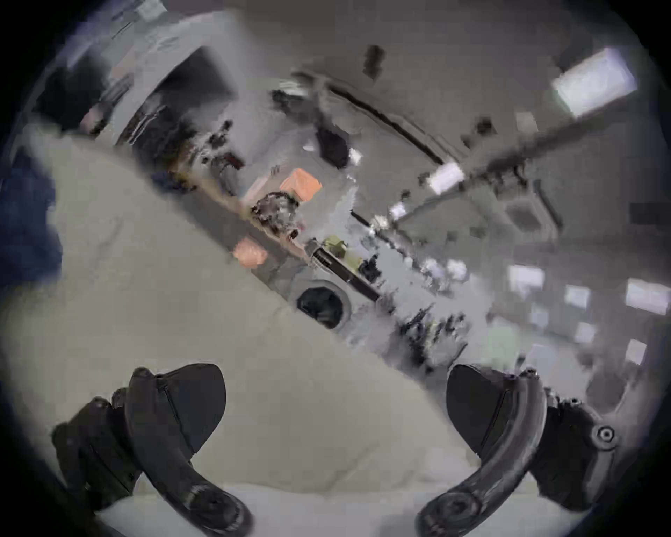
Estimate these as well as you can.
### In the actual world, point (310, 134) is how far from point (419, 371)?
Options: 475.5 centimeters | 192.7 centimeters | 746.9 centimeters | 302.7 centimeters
746.9 centimeters

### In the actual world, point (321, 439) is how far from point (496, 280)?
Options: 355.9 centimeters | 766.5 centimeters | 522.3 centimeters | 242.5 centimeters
766.5 centimeters

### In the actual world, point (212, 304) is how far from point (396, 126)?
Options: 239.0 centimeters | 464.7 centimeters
464.7 centimeters

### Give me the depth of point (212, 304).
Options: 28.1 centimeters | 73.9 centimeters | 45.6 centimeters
45.6 centimeters

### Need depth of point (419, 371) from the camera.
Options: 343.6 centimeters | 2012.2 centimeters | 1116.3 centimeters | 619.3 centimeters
343.6 centimeters

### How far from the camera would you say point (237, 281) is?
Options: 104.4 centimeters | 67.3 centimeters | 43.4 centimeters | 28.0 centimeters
67.3 centimeters

